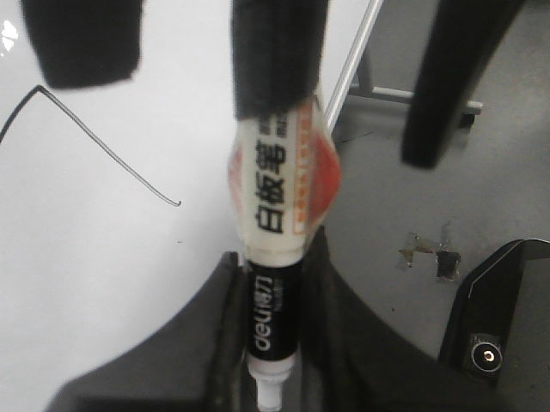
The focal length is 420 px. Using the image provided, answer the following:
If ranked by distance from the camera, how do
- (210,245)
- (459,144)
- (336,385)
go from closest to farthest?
(336,385) → (210,245) → (459,144)

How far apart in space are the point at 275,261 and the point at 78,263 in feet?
0.834

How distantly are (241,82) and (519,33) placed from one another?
147.7 centimetres

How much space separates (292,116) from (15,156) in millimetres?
266

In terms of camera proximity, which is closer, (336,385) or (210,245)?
(336,385)

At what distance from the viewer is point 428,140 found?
144 millimetres

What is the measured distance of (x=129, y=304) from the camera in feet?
1.081

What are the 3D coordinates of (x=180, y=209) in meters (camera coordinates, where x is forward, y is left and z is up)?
(0.354, 0.080, -0.019)

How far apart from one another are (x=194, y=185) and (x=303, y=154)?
0.281 metres

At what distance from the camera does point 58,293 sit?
299 millimetres

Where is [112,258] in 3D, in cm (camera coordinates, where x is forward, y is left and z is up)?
(32.2, 12.4, -5.5)

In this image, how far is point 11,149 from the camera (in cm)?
28.2

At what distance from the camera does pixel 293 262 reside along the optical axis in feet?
0.337

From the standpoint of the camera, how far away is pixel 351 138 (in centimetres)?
129.4

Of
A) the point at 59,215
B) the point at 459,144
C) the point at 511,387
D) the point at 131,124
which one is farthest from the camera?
the point at 459,144

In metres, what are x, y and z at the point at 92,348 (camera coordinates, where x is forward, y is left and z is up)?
(0.313, 0.135, -0.119)

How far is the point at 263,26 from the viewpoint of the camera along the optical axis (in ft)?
0.245

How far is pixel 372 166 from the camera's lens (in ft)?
4.051

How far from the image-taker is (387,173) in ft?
3.981

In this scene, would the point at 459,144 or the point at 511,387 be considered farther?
the point at 459,144

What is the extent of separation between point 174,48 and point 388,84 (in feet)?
3.488

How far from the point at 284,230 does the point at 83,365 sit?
0.282 m

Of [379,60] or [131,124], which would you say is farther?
[379,60]
